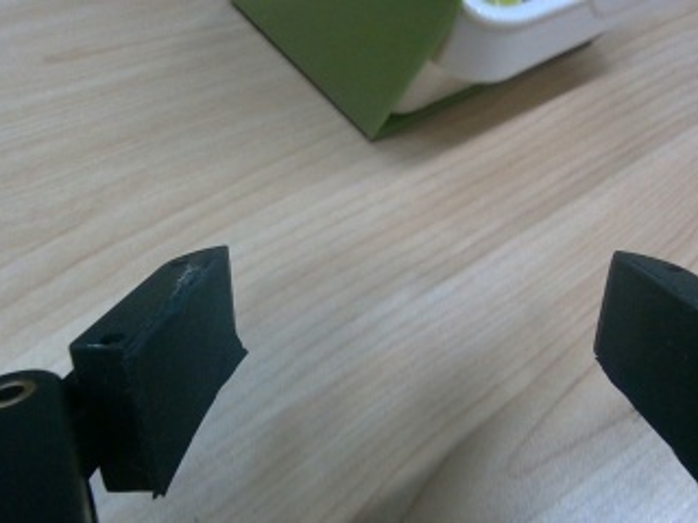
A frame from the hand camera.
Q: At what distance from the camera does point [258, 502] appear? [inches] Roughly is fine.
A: 4in
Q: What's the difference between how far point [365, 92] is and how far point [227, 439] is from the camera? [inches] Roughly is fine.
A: 2in
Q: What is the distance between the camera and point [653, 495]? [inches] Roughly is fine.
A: 4in
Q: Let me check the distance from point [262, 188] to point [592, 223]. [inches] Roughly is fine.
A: 5in
